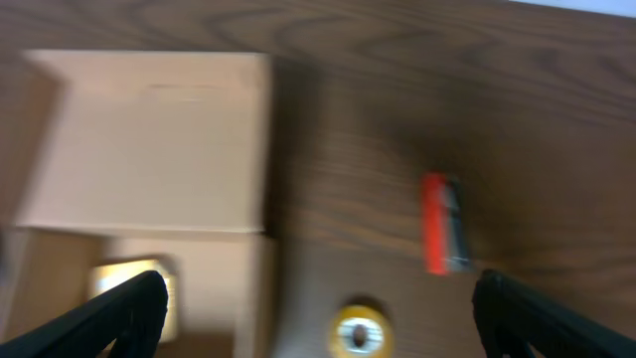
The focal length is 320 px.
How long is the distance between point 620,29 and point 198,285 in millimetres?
591

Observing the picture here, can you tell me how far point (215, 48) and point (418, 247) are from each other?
0.342 metres

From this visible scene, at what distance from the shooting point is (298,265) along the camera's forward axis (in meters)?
0.341

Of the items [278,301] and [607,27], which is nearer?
[278,301]

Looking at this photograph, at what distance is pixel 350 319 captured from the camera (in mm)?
315

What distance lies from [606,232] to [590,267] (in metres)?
0.043

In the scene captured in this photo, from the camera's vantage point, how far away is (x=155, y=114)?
0.282 m

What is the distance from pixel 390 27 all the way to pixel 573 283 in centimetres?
35.7

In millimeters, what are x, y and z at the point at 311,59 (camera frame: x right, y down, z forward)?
(-4, -148, 402)

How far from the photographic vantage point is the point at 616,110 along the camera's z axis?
1.233 ft

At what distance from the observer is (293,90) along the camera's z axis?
15.42 inches

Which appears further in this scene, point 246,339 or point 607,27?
point 607,27

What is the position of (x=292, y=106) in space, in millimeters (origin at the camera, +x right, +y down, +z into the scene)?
(-27, -85, 387)

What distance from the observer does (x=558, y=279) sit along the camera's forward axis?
331 millimetres

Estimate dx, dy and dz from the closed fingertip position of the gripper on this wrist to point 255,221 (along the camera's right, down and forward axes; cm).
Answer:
(-4.6, 0.0, 16.0)

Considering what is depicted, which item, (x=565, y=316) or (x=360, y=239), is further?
(x=360, y=239)

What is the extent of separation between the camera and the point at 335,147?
37.3 cm

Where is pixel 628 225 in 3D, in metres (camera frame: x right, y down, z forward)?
(0.337, 0.051, 0.344)

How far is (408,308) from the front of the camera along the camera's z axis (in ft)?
1.076

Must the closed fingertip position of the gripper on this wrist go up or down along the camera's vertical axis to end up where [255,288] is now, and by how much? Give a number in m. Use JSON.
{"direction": "down", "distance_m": 0.055}

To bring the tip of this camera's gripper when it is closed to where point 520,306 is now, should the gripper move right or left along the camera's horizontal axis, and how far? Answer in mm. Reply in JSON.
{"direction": "right", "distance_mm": 47}

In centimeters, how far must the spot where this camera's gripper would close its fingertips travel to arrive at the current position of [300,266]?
25.3

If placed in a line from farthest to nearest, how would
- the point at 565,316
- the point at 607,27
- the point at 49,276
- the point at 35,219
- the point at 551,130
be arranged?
the point at 607,27
the point at 551,130
the point at 49,276
the point at 35,219
the point at 565,316

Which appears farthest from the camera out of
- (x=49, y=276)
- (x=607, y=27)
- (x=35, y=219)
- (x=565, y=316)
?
(x=607, y=27)

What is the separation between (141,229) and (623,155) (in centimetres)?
50.4

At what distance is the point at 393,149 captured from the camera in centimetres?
37.1

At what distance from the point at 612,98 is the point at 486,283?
0.441 meters
